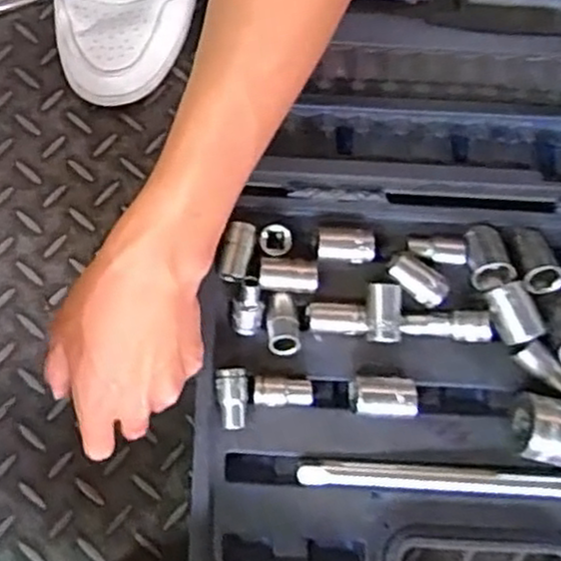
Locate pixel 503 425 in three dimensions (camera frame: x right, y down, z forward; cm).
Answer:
(14.6, 9.4, 53.0)

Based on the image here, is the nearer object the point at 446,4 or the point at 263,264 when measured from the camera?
the point at 263,264

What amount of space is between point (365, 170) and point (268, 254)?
100 mm

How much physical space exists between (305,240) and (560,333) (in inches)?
6.93

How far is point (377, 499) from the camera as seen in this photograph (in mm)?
512

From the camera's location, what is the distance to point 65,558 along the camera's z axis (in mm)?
495

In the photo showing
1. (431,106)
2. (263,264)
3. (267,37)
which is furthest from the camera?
(431,106)

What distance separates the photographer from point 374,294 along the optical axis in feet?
1.656

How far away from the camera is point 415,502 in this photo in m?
0.517

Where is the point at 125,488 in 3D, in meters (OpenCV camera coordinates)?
(-0.110, 0.143, 0.509)

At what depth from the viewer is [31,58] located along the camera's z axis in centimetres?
52.3

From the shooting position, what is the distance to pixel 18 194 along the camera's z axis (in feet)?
1.683

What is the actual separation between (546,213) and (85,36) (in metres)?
0.350

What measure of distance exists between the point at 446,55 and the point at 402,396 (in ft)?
0.861

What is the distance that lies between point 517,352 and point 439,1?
27.6 cm

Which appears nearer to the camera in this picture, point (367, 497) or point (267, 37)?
point (267, 37)

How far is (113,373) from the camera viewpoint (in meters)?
0.399

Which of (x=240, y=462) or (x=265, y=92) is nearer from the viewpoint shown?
(x=265, y=92)

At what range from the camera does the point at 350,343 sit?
51.5 cm

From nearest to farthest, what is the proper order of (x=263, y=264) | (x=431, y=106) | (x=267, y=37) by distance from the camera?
(x=267, y=37) < (x=263, y=264) < (x=431, y=106)

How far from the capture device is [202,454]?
0.482 meters

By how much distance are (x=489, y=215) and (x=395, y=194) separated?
69mm

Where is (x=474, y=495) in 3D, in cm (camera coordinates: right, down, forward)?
(12.4, 13.9, 52.4)
